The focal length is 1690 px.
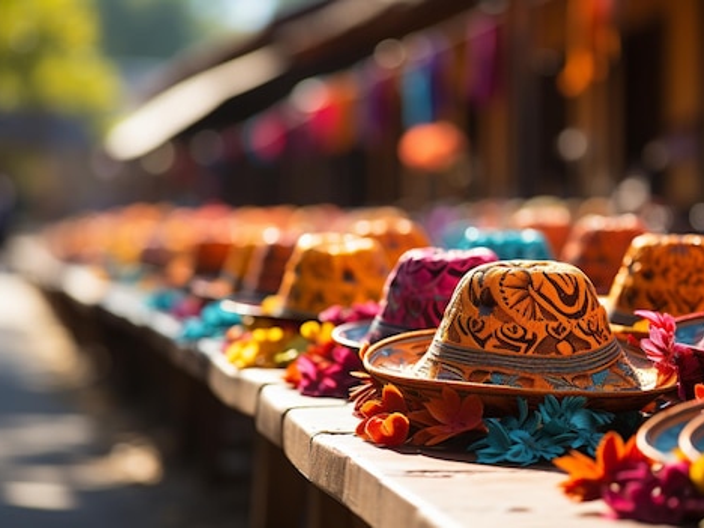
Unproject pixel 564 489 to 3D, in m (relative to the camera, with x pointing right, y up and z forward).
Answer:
(0.30, -0.32, 2.39)

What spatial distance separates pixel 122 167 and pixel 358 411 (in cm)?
4311

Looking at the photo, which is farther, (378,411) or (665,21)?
(665,21)

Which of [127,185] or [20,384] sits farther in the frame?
[127,185]

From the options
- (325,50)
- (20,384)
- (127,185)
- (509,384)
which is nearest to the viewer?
(509,384)

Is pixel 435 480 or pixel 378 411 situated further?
pixel 378 411

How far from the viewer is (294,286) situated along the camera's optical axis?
4.68 meters

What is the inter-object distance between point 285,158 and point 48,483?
17172 mm

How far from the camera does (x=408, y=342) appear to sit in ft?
11.0

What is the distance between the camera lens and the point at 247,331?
16.6 ft

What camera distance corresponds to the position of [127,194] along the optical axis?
1994 inches

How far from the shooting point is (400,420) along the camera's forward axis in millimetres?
2927

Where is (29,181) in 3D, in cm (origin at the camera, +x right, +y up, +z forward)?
(-1284, 329, 6736)

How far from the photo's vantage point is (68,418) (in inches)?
391

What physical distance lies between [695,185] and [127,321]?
5235mm

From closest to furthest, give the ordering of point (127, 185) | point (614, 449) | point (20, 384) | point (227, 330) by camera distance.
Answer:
point (614, 449) < point (227, 330) < point (20, 384) < point (127, 185)

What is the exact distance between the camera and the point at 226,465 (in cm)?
701

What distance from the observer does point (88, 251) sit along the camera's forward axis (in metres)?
16.4

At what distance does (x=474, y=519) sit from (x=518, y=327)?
66 cm

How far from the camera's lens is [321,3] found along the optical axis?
29.0 metres

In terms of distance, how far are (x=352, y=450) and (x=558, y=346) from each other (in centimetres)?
40

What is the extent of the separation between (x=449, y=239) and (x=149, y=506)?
5.31 feet

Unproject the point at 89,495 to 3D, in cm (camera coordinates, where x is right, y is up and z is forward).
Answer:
(-109, -96, 701)
